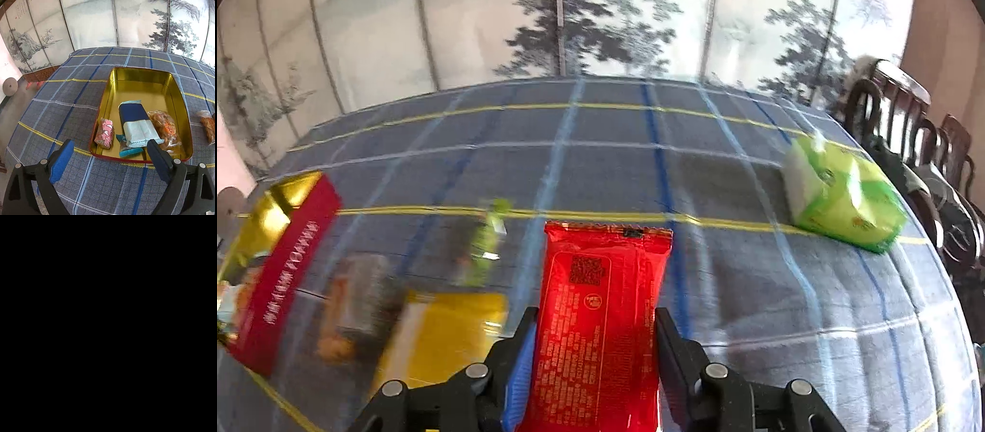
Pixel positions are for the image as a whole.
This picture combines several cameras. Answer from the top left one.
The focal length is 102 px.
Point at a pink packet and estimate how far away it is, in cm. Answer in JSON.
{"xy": [105, 133], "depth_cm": 17.6}
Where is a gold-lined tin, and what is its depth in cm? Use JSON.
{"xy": [141, 77], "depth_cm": 28.0}
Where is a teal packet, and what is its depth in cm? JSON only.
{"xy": [128, 148], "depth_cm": 16.1}
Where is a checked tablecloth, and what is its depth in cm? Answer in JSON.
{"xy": [71, 92], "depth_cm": 30.1}
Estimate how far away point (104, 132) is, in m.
0.18
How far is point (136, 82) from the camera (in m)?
0.29
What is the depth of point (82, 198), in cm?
13.3
